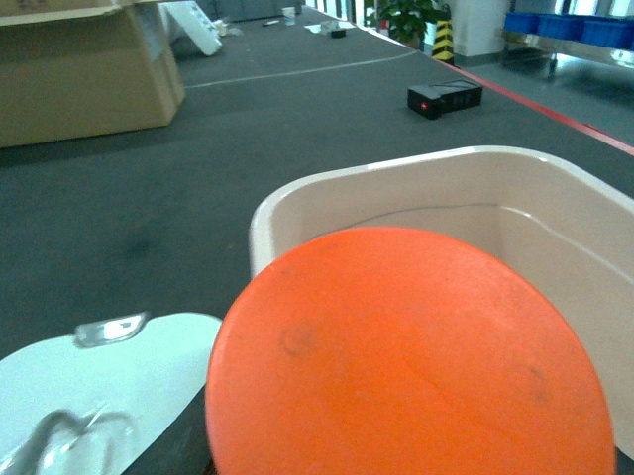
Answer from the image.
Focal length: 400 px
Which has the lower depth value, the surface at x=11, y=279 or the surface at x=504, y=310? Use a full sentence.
Of the surface at x=11, y=279 and the surface at x=504, y=310, nearest the camera position is the surface at x=504, y=310.
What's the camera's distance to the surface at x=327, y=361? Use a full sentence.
The z-distance from the camera to the surface at x=327, y=361 is 7.3 centimetres.
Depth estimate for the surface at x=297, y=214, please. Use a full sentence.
The image puts the surface at x=297, y=214 at a depth of 30.4 centimetres.
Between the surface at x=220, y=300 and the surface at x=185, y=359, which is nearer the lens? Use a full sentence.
Looking at the surface at x=185, y=359 and the surface at x=220, y=300, what sits nearer the lens is the surface at x=185, y=359.
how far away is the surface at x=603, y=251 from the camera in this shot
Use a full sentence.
The estimated depth of the surface at x=603, y=251 from the camera is 25.9 centimetres.
